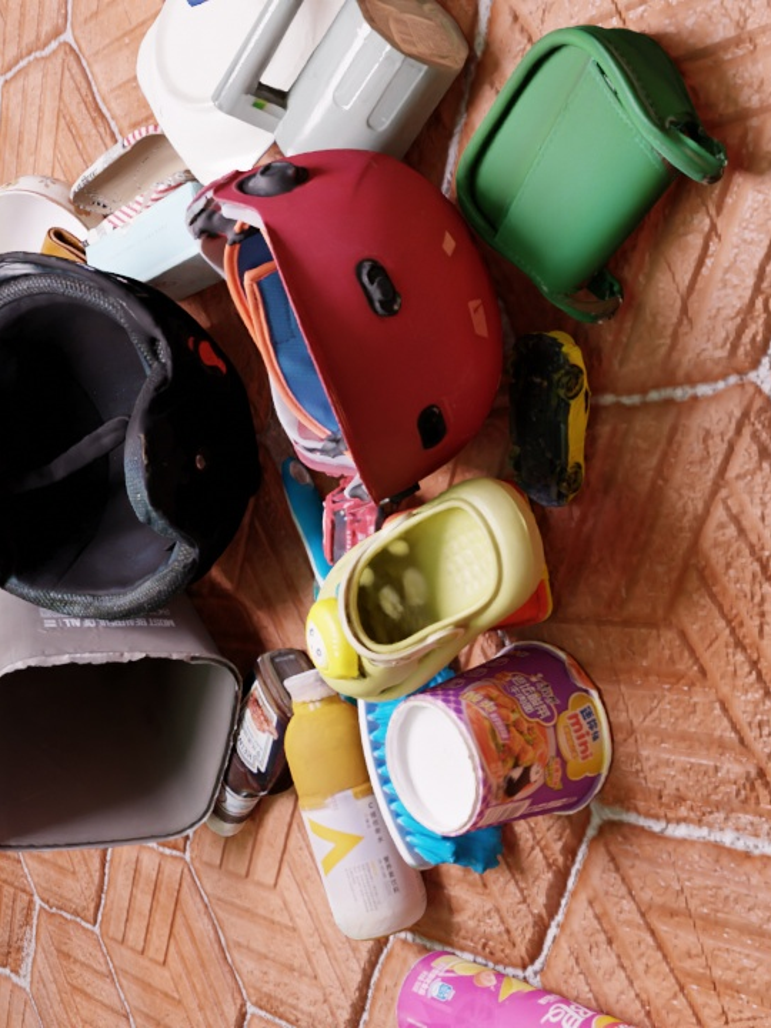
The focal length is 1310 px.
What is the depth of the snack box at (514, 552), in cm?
79.5
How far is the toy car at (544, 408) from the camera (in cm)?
75.2
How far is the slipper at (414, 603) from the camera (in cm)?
72.3
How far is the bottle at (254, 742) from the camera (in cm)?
104.7
